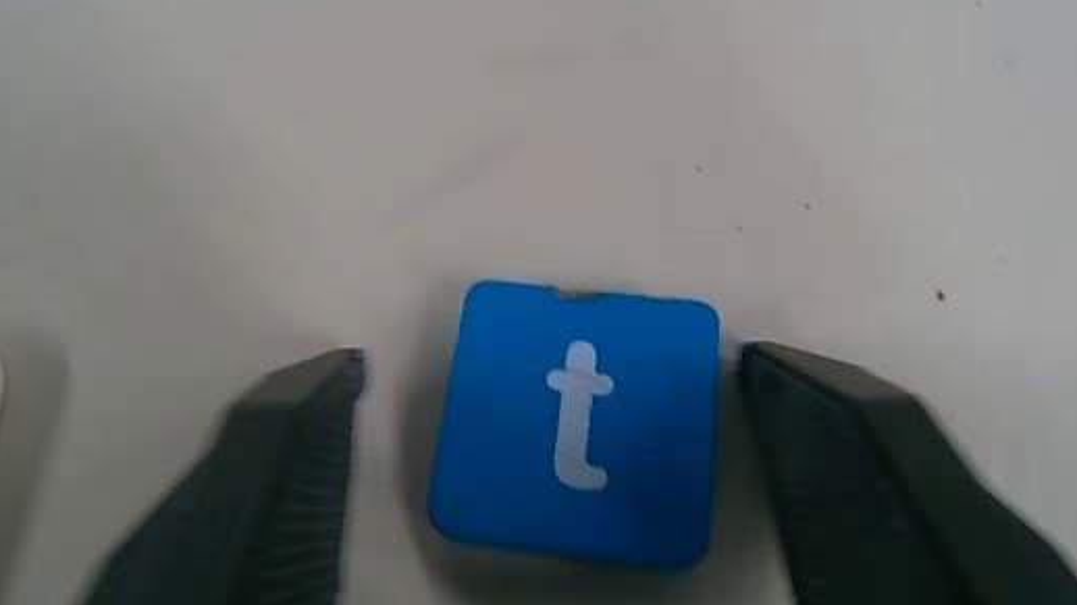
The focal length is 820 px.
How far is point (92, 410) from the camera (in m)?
0.110
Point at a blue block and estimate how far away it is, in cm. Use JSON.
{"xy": [579, 418], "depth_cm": 9.8}
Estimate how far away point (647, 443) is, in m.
0.097
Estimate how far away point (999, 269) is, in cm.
11.5
